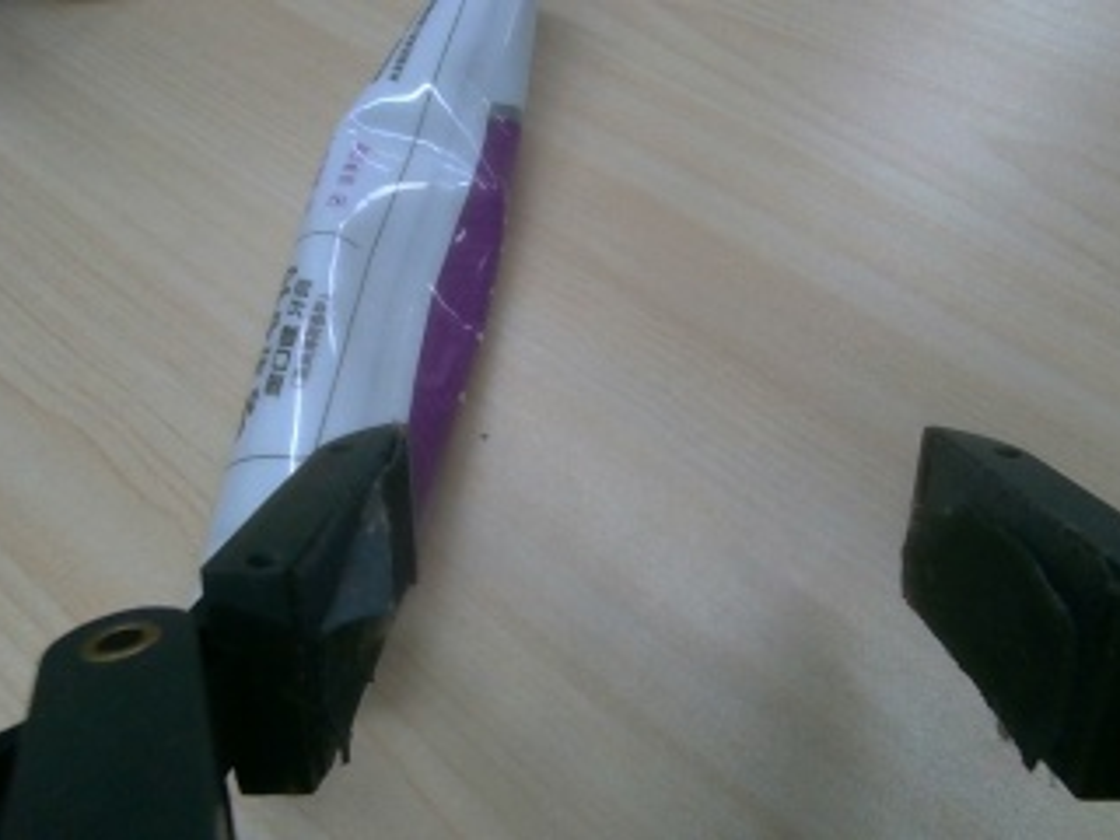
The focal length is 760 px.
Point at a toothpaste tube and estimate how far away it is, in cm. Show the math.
Position in the image: (386, 281)
Opposite edges: (295, 254), (485, 314)
Size in pixels = sqrt((485 - 295)**2 + (314 - 254)**2) = 199 px
Real size ~ 3.7 cm
Depth = focal length * real size / size in pixels = 760 * 3.7 / 199 = 14.1 cm
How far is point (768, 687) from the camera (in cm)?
12.6
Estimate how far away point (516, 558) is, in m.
0.136
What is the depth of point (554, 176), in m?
0.181
